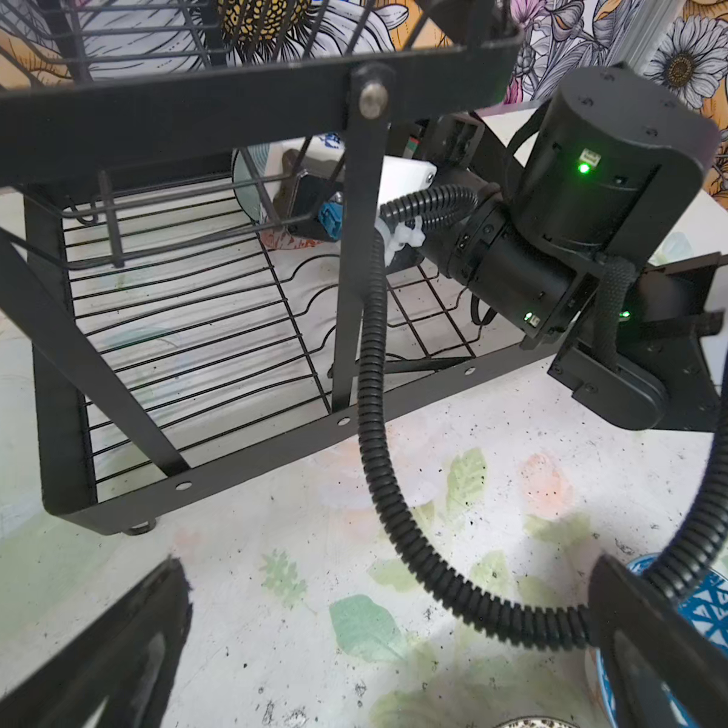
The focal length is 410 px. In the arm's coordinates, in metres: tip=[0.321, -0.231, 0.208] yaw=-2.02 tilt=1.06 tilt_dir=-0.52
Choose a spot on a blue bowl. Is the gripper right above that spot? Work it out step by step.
Blue bowl: pixel (718, 610)
Spot straight below the gripper: (344, 624)
Offset right in the image: about 0.226 m
Offset up in the image: about 0.005 m
Image right, in the arm's axes = (cos(yaw), sin(yaw)) = (cos(-2.02), sin(-2.02)) = (-0.434, -0.901)
Image up, in the arm's axes = (-sin(yaw), cos(yaw)) = (0.901, -0.434)
Move = offset right * image right + offset up * image up = 0.226 * (-0.434, -0.901) + 0.005 * (0.901, -0.434) = (-0.094, -0.206) m
Goal = tip + move = (0.321, -0.231) + (-0.094, -0.206) = (0.227, -0.437) m
Length of the move = sqrt((-0.094)^2 + (-0.206)^2) = 0.226 m
Lined up (within 0.02 m)? 0.226 >= 0.02, so no
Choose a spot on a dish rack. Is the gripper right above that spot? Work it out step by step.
Dish rack: pixel (111, 107)
Spot straight below the gripper: (344, 624)
Offset right in the image: about -0.064 m
Offset up in the image: about 0.076 m
Image right, in the arm's axes = (cos(yaw), sin(yaw)) = (cos(-2.02), sin(-2.02)) = (-0.434, -0.901)
Image up, in the arm's axes = (-sin(yaw), cos(yaw)) = (0.901, -0.434)
Move = offset right * image right + offset up * image up = -0.064 * (-0.434, -0.901) + 0.076 * (0.901, -0.434) = (0.096, 0.025) m
Goal = tip + move = (0.321, -0.231) + (0.096, 0.025) = (0.417, -0.206) m
Length of the move = sqrt(0.096^2 + 0.025^2) = 0.099 m
Lined up (within 0.02 m)? 0.099 >= 0.02, so no
